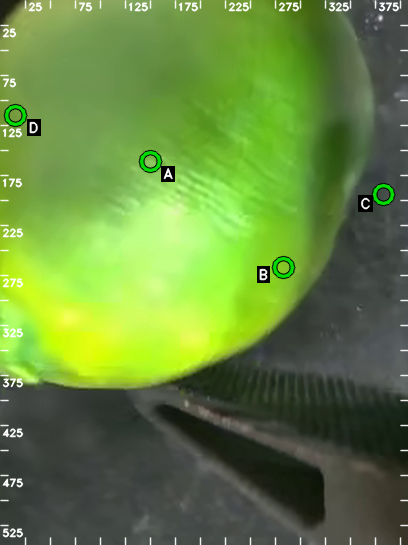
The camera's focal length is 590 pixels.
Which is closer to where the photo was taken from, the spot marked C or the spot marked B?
The spot marked B, by the look of it.
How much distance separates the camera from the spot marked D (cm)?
7.0 cm, roughly.
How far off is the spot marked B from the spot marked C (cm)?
About 8.9 cm, straight-line.
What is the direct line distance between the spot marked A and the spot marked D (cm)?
My estimate is 1.9 cm.
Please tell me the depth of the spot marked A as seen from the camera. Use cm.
It's about 6.8 cm away.
